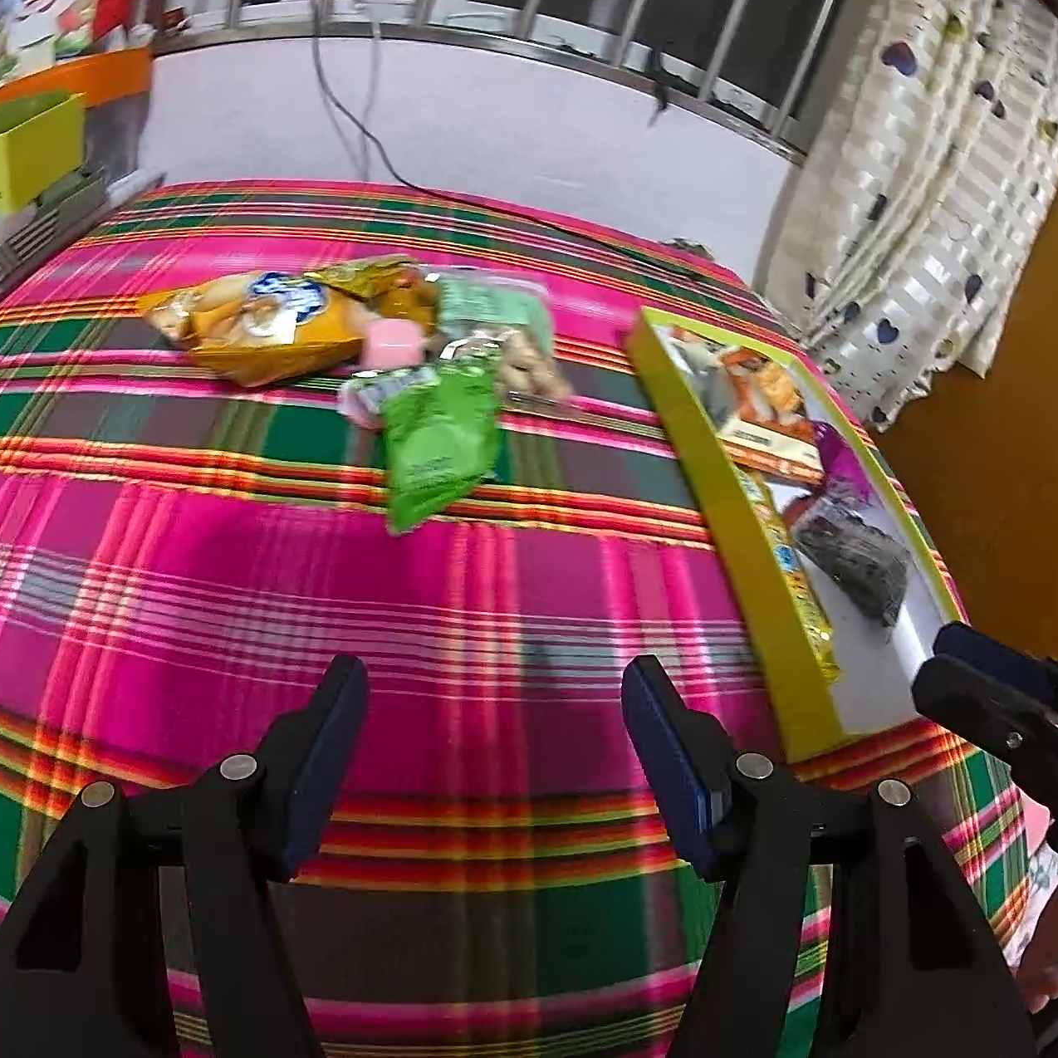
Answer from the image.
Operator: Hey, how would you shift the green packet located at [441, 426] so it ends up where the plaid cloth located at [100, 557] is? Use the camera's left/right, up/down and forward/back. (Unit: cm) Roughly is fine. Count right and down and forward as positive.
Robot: (-13, 5, -3)
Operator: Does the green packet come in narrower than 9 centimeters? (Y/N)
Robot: Y.
